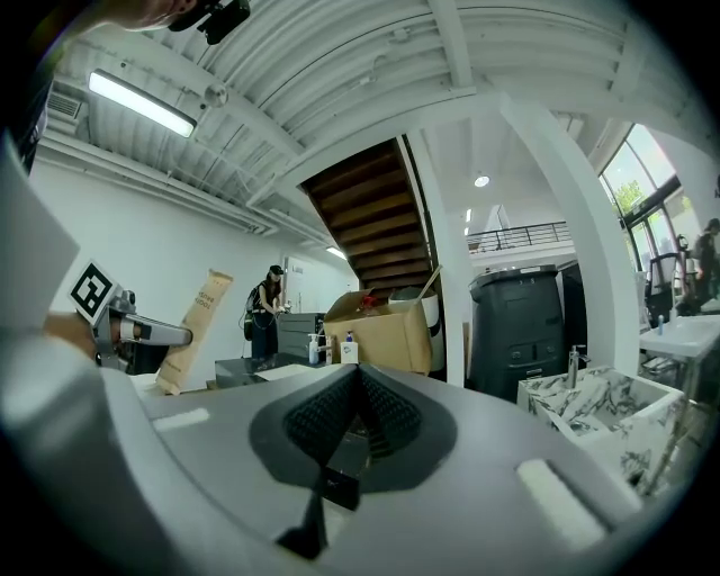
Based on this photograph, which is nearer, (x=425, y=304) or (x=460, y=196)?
(x=425, y=304)

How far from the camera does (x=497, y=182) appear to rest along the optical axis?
4.267 metres

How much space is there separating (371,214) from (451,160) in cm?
370.3

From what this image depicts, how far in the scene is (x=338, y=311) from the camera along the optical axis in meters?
1.081

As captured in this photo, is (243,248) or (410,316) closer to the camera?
(410,316)

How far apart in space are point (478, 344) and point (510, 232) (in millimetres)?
6114

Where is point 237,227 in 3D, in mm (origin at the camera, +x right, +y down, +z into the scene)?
(-2000, -905, 2337)

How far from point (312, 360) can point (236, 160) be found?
231.4 cm

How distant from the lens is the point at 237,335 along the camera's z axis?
2211 millimetres

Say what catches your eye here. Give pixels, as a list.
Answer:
- packet (191, 326)

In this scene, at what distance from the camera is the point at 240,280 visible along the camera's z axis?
92.65 inches

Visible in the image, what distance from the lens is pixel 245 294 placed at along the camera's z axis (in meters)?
2.409

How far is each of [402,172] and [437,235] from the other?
112.7cm

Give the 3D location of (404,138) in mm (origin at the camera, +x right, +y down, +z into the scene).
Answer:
(412, -1380, 1308)

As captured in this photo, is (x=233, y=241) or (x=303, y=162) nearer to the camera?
(x=303, y=162)

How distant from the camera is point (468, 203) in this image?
15.784ft

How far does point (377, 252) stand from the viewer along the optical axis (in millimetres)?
2570

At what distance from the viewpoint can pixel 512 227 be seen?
4.506 metres
